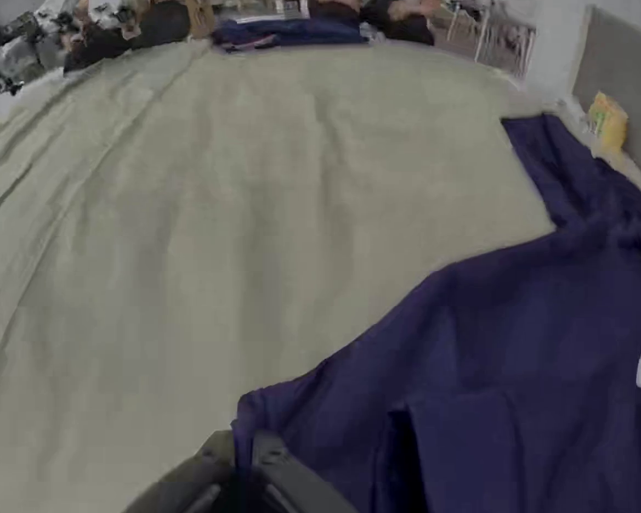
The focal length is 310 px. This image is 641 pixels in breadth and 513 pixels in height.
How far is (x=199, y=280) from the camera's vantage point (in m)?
0.183

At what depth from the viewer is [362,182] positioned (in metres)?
0.261

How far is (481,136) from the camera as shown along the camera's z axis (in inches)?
14.42

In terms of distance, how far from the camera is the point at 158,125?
0.321 meters

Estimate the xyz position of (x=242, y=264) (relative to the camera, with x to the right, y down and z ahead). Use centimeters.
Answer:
(-4.9, 0.4, 19.4)

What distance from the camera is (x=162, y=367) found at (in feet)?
0.471

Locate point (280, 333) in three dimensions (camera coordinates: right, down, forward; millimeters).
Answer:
(-21, 42, 166)

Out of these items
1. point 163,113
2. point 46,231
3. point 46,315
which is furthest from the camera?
point 163,113

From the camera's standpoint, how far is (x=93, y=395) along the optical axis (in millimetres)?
126

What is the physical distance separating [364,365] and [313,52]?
0.629 meters

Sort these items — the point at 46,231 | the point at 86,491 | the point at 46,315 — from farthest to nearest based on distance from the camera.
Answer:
the point at 46,231 → the point at 46,315 → the point at 86,491

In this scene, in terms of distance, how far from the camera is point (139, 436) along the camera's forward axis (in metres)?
0.118

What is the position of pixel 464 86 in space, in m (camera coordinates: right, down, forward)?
(0.287, -0.325, 0.519)

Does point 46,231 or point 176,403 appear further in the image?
point 46,231

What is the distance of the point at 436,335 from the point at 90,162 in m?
0.360

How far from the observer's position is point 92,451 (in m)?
0.107

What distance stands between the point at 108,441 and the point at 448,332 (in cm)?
18.9

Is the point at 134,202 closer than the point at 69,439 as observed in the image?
No

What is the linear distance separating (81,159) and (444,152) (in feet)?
1.319

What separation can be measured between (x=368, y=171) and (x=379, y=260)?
3.97 inches

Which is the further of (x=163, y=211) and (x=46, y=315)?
(x=163, y=211)

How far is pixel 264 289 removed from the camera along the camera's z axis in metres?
0.183

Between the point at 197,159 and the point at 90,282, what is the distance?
15.1 centimetres
